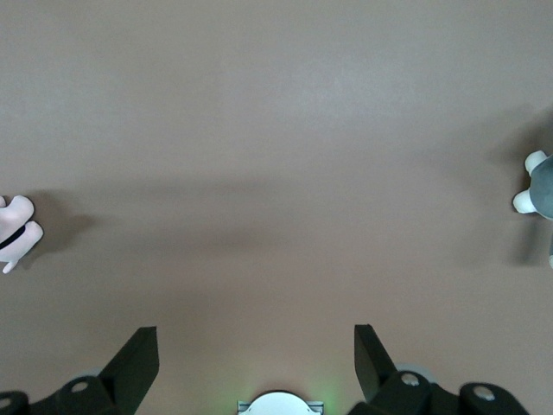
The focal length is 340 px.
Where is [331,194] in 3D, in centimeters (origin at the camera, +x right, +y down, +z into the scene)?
(9.6, -2.7, 61.0)

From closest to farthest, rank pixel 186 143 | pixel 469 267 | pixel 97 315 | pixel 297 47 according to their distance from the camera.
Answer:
1. pixel 297 47
2. pixel 186 143
3. pixel 469 267
4. pixel 97 315

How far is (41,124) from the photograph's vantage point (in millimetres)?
593

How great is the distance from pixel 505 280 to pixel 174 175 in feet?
2.159

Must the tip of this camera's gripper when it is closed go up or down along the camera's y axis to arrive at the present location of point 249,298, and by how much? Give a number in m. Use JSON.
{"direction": "down", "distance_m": 0.118}

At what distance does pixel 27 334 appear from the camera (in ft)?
2.267

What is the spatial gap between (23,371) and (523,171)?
3.526 ft

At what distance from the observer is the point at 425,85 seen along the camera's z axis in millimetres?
563

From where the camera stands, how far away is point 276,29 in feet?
1.803

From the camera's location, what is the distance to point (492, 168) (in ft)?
1.945

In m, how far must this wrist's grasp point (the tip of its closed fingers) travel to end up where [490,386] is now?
0.099

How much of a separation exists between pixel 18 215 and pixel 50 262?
0.112 m

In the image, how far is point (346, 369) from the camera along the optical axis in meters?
0.694

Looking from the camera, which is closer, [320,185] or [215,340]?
[320,185]

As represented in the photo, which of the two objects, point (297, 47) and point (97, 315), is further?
point (97, 315)

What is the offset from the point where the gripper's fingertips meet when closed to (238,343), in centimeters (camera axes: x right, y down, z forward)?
(-7.3, 21.7, 52.2)

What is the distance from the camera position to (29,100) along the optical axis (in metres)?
0.584

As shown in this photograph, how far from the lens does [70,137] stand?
1.959 feet

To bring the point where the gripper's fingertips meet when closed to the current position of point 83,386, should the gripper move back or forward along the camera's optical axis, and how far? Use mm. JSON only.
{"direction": "back", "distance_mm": 61}

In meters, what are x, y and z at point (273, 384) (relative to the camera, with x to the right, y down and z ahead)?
(-0.011, 0.373, 0.707)

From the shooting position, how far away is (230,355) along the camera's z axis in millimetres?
692

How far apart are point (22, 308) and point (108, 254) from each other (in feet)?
0.745

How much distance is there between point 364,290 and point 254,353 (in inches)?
10.25

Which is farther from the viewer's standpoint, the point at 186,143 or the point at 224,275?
the point at 224,275

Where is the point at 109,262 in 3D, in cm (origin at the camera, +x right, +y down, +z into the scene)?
(-33.1, 10.5, 65.0)

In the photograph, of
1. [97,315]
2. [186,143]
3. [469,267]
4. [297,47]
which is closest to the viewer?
[297,47]

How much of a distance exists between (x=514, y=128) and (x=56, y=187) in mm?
831
